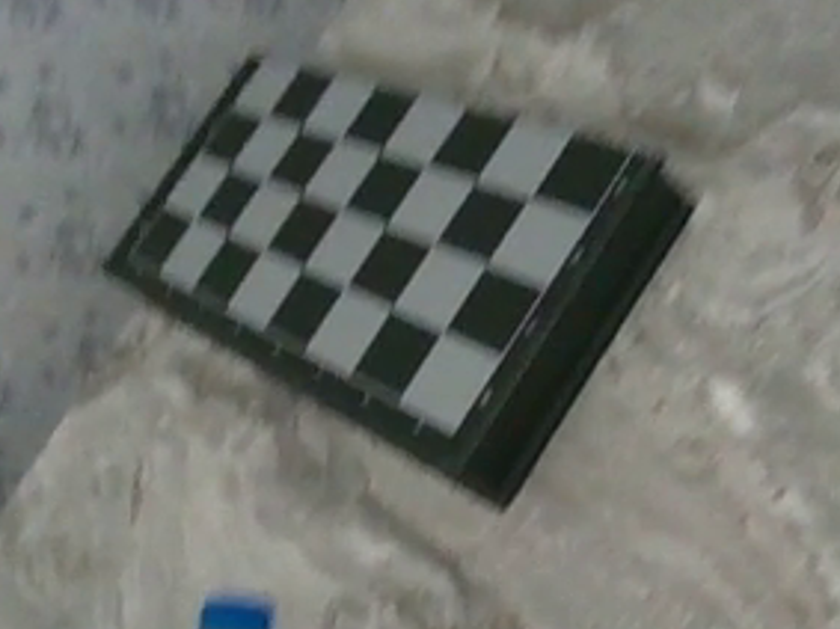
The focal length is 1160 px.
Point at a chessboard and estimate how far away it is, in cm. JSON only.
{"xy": [434, 262], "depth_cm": 58.9}
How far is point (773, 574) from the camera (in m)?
0.46
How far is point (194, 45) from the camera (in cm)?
81.9
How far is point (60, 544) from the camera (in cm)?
72.0
